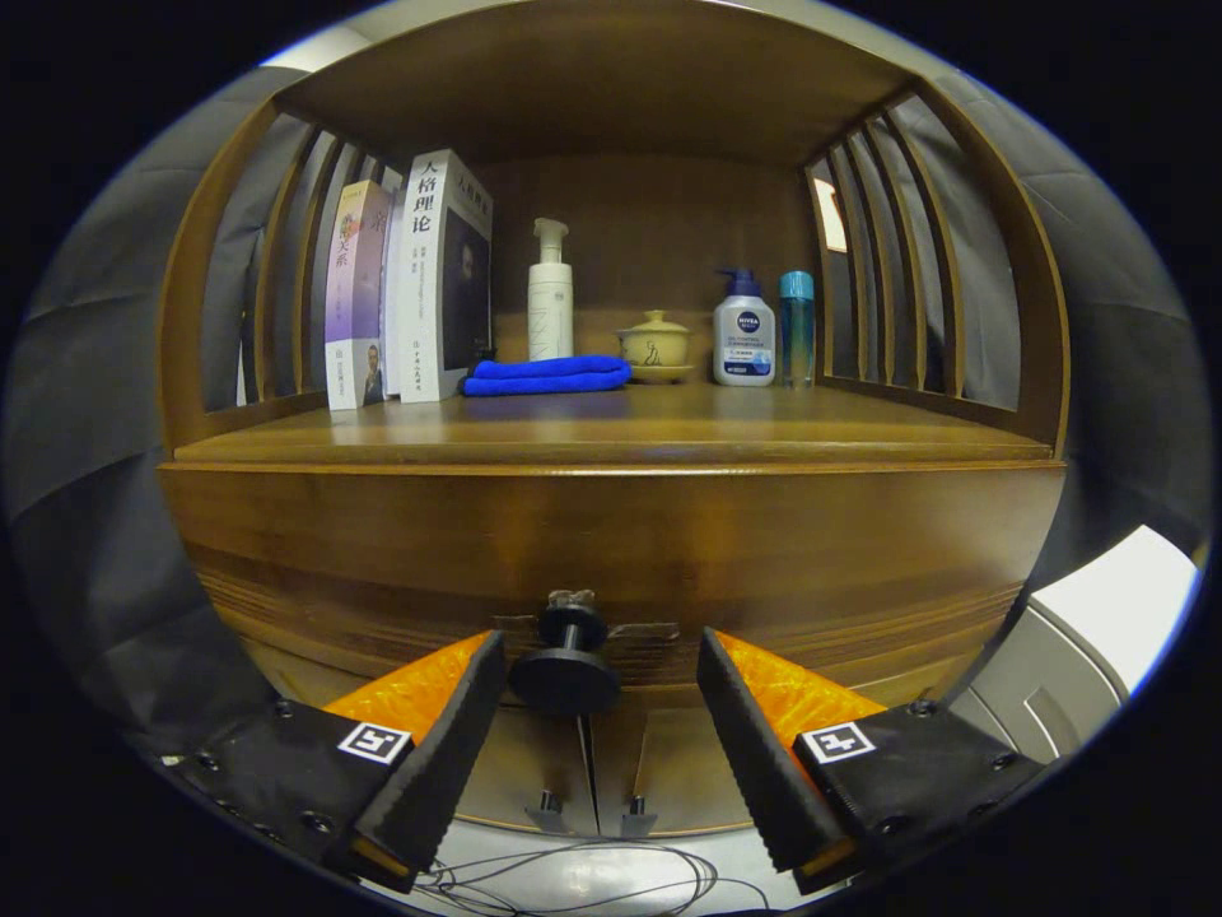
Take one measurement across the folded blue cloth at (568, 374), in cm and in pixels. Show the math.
Actual size ≈ 13.8 cm
Edge pixels: (464, 380), (631, 371)
Size in the image = √((631 - 464)² + (380 - 371)²) = 167 px
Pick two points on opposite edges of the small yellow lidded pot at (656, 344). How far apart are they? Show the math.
Actual size ≈ 6.8 cm
Edge pixels: (620, 348), (689, 345)
Size in the image = √((689 - 620)² + (348 - 345)²) = 69 px
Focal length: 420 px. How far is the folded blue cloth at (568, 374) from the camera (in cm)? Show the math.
Depth = focal length · actual size / size in the image = 420 · 13.8 / 167 = 34.7 cm
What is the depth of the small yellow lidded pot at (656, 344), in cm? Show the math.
Depth = focal length · actual size / size in the image = 420 · 6.8 / 69 = 41.4 cm
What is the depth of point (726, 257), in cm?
43.4
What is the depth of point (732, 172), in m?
0.388
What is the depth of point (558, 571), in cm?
16.0
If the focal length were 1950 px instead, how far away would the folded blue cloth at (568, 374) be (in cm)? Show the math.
Depth = focal length · actual size / size in the image = 1950 · 13.8 / 167 = 161.1 cm
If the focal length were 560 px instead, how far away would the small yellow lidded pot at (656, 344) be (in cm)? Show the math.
Depth = focal length · actual size / size in the image = 560 · 6.8 / 69 = 55.2 cm
